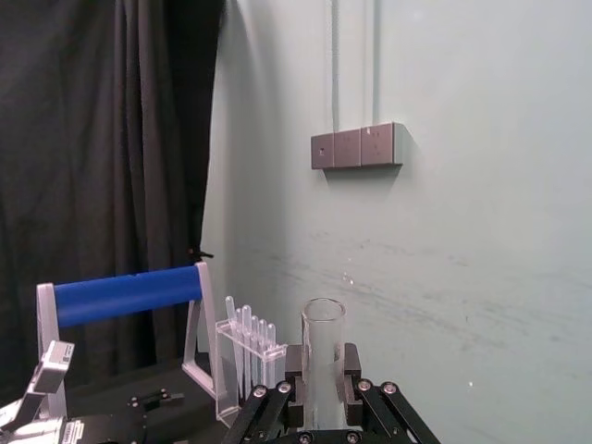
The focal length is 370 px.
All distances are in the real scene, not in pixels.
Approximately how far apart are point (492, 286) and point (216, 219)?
1116mm

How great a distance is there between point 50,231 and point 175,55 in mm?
700

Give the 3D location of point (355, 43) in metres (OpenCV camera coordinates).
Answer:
(0.134, -0.442, 0.865)

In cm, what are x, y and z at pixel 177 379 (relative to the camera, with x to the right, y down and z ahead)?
(-27.9, 34.7, 82.6)

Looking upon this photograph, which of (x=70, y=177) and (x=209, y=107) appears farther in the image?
(x=209, y=107)

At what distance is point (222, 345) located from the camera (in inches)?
26.58

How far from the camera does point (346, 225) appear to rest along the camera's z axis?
93.0 cm

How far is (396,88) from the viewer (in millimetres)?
784

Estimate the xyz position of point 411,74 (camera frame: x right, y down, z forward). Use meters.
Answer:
(0.233, -0.320, 0.756)

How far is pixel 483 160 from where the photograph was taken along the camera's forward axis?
65.1 cm

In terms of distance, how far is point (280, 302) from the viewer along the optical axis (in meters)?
1.188

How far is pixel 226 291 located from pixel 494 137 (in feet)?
3.790

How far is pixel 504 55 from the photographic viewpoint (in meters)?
0.614

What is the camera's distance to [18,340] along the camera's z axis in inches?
44.32

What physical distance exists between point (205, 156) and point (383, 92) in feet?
2.340

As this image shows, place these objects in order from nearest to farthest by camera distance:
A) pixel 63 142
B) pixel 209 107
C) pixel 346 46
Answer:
1. pixel 346 46
2. pixel 63 142
3. pixel 209 107

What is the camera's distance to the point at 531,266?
1.970ft

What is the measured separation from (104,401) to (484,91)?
0.949 metres

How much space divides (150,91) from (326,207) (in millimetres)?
589

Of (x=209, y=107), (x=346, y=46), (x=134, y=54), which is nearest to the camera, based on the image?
(x=346, y=46)

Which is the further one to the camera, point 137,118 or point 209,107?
point 209,107

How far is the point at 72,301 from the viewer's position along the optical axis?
0.602m

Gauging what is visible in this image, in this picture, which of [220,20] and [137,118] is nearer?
[137,118]
